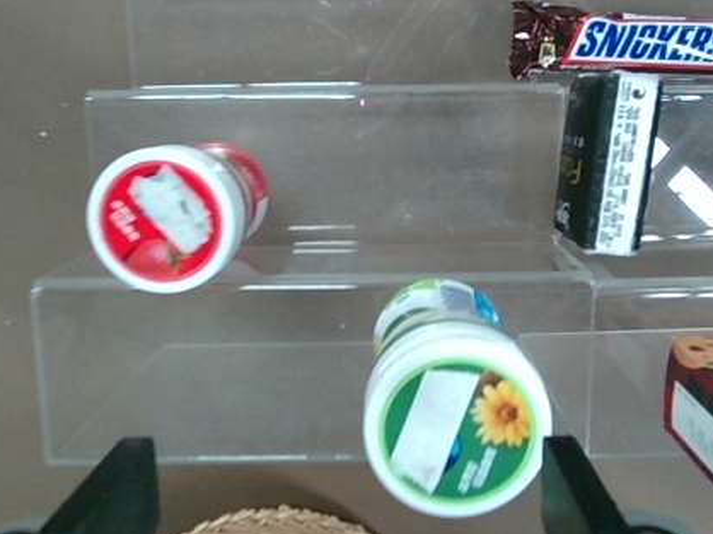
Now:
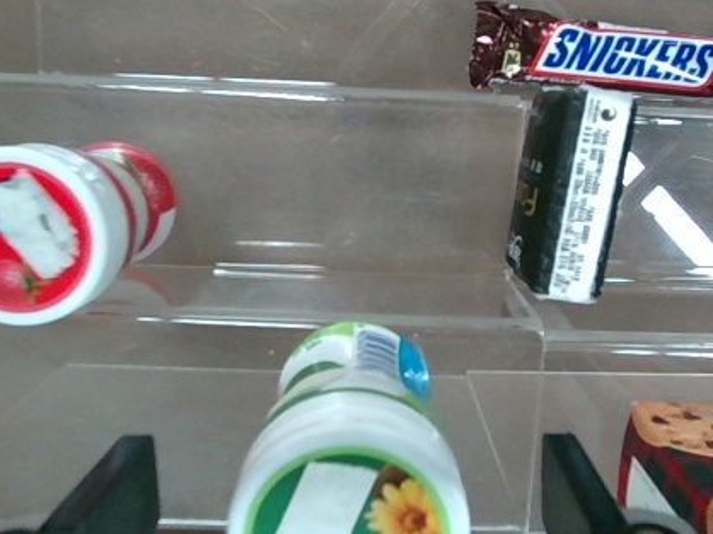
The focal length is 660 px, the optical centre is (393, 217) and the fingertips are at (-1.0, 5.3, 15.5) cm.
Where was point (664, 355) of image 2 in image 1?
[697, 297]
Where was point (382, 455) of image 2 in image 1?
[482, 363]
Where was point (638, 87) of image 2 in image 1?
[662, 69]
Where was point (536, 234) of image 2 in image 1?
[581, 199]
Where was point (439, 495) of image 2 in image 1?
[526, 393]
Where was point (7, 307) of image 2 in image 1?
[156, 278]
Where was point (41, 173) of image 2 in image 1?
[180, 167]
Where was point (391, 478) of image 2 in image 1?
[489, 380]
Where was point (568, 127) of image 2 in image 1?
[605, 106]
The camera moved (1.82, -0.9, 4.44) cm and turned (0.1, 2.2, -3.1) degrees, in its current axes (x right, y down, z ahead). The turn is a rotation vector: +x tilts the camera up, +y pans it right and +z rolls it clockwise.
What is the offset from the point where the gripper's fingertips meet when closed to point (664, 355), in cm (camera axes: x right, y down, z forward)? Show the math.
In image 1: (697, 297)
Lens distortion: small
Without the rotation = (697, 297) rotated by (-0.1, -2.2, 3.1) degrees = (662, 312)
Parallax in y = 312 − 355 = -43 px
Pixels from centre = 312 − 217 = 95 px
Depth = (focal length × move down − pixels from centre × move ahead) ÷ parallax = (660 × (-0.9) − 95 × 4.44) ÷ (-43) = (-594 − 421.8) ÷ (-43) = -1015.8 ÷ (-43) = 23.6 cm
Right of the camera = (x − centre x) × depth ÷ focal length = (664 − 393) × 23.6 ÷ 660 = 9.7 cm
Down from the camera = (y − centre y) × depth ÷ focal length = (355 − 217) × 23.6 ÷ 660 = 4.9 cm
Offset = (right, down, depth) − fingertips = (9.7, 4.9, 23.6) − (-1.0, 5.3, 15.5) = (10.7, -0.4, 8.1) cm
Would closing now pinch that exact spot? no
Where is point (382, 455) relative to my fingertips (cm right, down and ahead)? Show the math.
In image 1: (482, 363)
Lens distortion: small
Without the rotation = (482, 363) rotated by (-0.1, -2.2, 3.1) degrees = (448, 367)
Parallax in y = 367 − 455 = -88 px
Pixels from centre = 367 − 217 = 150 px
Depth = (focal length × move down − pixels from centre × move ahead) ÷ parallax = (660 × (-0.9) − 150 × 4.44) ÷ (-88) = (-594 − 666) ÷ (-88) = -1260 ÷ (-88) = 14.3 cm
Right of the camera = (x − centre x) × depth ÷ focal length = (382 − 393) × 14.3 ÷ 660 = -0.2 cm
Down from the camera = (y − centre y) × depth ÷ focal length = (455 − 217) × 14.3 ÷ 660 = 5.2 cm
Offset = (right, down, depth) − fingertips = (-0.2, 5.2, 14.3) − (-1.0, 5.3, 15.5) = (0.8, -0.1, -1.2) cm
Would closing now pinch that exact spot? yes
